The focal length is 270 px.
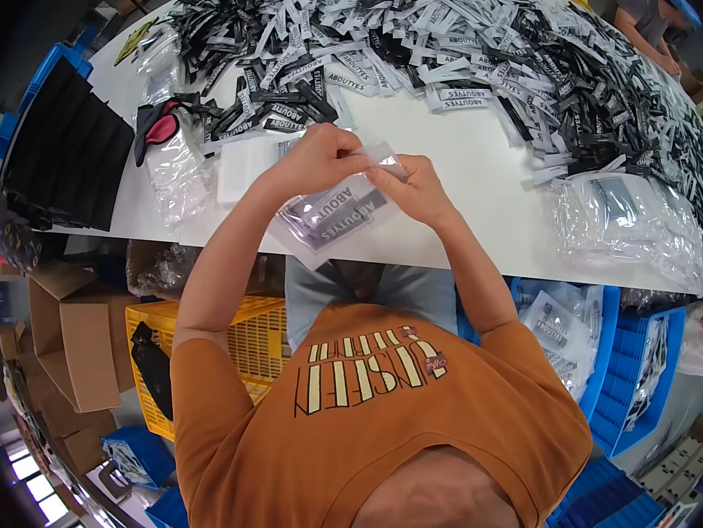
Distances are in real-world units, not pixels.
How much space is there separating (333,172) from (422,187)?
10.3 cm

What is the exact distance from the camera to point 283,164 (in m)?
0.253

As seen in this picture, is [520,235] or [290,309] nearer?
[520,235]

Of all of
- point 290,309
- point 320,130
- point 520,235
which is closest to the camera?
point 320,130

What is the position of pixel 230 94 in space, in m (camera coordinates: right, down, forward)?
(-0.283, -0.384, 0.485)

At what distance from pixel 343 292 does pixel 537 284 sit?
49.8cm

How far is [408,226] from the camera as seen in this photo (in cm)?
42.8

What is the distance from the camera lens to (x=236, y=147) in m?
0.458

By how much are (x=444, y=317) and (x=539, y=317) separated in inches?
9.65

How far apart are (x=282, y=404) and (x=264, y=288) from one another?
100.7 centimetres

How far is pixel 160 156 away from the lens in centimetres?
42.2

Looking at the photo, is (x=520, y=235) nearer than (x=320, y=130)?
No

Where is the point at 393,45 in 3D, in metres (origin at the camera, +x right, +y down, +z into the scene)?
(0.081, -0.470, 0.436)

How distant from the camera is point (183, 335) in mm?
244

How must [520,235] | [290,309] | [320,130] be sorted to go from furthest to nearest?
[290,309] → [520,235] → [320,130]

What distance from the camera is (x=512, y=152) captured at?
426 mm

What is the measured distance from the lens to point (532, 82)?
0.348 metres

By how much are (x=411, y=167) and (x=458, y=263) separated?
0.450 feet

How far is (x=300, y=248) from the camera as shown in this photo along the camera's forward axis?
389 mm

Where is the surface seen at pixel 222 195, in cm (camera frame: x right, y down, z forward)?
(-24.9, -13.0, 46.7)

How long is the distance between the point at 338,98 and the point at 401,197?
0.314 meters

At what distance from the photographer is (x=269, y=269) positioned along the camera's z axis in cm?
116.0
